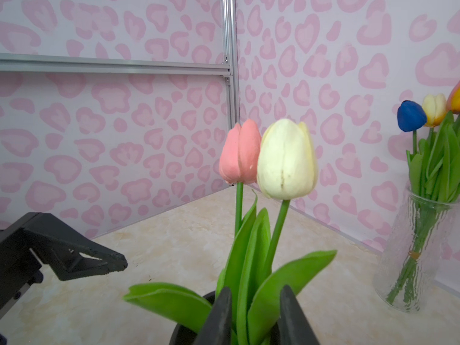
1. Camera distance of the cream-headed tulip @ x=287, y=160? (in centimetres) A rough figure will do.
About 11 cm
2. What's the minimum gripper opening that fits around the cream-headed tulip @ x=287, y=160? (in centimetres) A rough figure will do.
About 3 cm
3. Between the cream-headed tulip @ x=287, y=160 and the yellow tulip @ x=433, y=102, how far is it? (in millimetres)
About 326 mm
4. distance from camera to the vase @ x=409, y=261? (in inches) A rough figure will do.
About 13 in
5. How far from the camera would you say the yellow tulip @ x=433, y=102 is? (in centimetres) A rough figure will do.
About 30 cm
